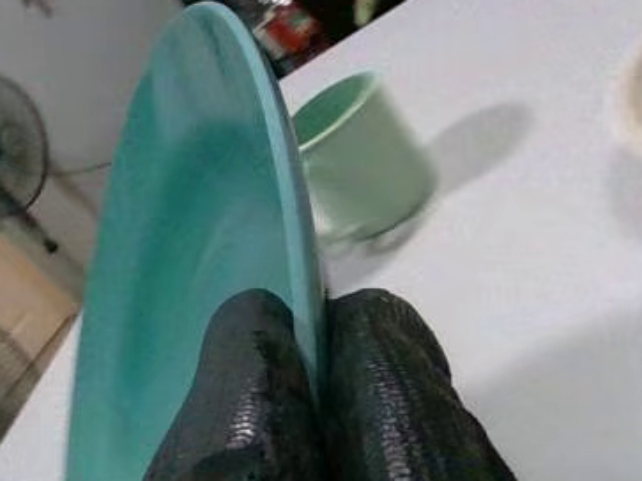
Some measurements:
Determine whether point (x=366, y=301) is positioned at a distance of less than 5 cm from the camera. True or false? false
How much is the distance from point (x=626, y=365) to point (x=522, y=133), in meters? 0.18 m
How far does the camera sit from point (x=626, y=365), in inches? 10 in
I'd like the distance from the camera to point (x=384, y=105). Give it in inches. 15 in
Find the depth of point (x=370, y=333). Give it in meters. 0.08 m
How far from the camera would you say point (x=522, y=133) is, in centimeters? 40 cm
